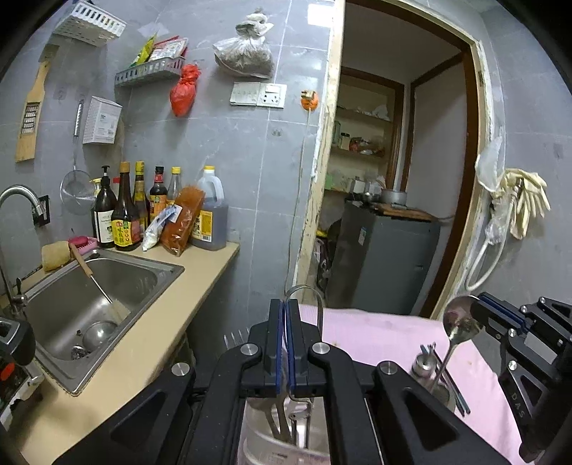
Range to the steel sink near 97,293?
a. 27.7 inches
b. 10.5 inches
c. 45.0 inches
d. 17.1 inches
d
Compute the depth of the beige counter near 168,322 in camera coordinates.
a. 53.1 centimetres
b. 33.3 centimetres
b
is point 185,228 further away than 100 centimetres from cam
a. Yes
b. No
b
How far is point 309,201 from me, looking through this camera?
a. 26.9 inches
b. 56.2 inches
a
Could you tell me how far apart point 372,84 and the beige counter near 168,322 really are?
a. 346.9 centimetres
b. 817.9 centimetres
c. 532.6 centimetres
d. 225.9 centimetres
d
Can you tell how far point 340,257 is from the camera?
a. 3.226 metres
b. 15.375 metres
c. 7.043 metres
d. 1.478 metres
d
